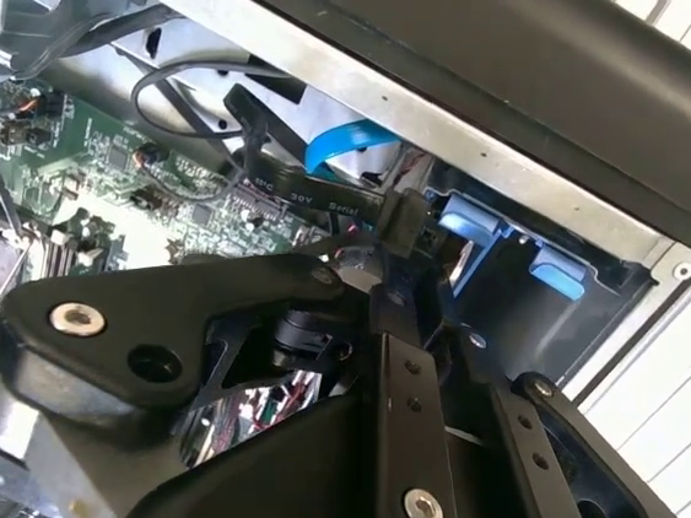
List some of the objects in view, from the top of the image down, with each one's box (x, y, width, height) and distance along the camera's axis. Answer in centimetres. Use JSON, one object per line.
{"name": "black cable", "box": [63, 5, 120, 53], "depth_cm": 17.0}
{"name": "black cable", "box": [118, 50, 124, 119], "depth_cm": 28.3}
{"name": "black cable", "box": [130, 60, 160, 80], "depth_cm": 18.8}
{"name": "green circuit board", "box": [0, 81, 324, 182], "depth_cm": 29.8}
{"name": "blue plastic latch", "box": [304, 119, 95, 55], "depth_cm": 13.0}
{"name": "black cable", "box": [245, 151, 139, 74], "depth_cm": 10.6}
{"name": "black cable", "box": [139, 162, 105, 42], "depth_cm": 28.2}
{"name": "blue plastic latch", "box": [439, 196, 62, 52], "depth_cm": 13.7}
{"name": "blue plastic latch", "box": [529, 245, 58, 56], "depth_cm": 13.8}

